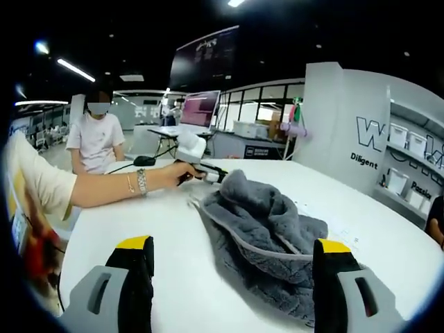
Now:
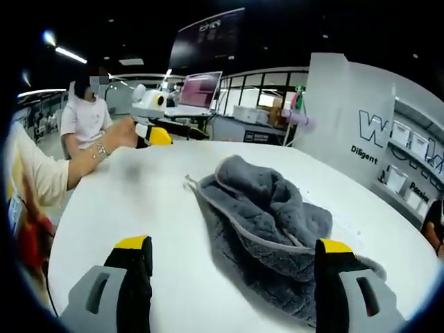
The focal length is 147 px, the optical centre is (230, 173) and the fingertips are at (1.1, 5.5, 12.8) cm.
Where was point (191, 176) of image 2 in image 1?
[195, 195]
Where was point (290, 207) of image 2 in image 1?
[286, 218]
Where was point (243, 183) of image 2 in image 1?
[243, 196]
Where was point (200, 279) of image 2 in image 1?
[204, 285]
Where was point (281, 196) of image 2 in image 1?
[278, 209]
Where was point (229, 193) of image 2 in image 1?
[230, 210]
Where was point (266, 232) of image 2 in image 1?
[262, 243]
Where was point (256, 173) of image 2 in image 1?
[254, 188]
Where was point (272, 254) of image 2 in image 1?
[266, 261]
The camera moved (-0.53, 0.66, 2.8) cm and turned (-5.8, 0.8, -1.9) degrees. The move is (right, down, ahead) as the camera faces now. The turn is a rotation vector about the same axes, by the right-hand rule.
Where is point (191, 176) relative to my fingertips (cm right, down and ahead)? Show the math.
Same point in image 1: (195, 195)
Lens distortion: small
Corrected for the turn = (195, 195) rotated by (5.8, -0.8, 1.9) degrees = (193, 179)
Shift in y = 179 - 176 = 3 px, too small to triangulate
Depth by eye ≈ 36.0 cm
Right of the camera ≈ -9.7 cm
Down from the camera ≈ 0.7 cm
Offset = (right, down, depth) - fingertips = (-9.7, 0.7, 36.0) - (1.1, 5.5, 12.8) = (-10.8, -4.8, 23.2) cm
Would closing now pinch that exact spot? no
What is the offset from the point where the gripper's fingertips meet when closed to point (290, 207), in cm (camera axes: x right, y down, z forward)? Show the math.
Same point in image 1: (286, 218)
Lens distortion: small
Corrected for the turn = (286, 218) rotated by (5.8, -0.8, 1.9) degrees = (281, 204)
Shift in x = 281 - 290 = -9 px, too small to triangulate
Depth by eye ≈ 18.8 cm
Right of the camera ≈ 8.3 cm
Down from the camera ≈ 4.7 cm
Offset = (right, down, depth) - fingertips = (8.3, 4.7, 18.8) - (1.1, 5.5, 12.8) = (7.2, -0.8, 6.0) cm
Would closing now pinch that exact spot? no
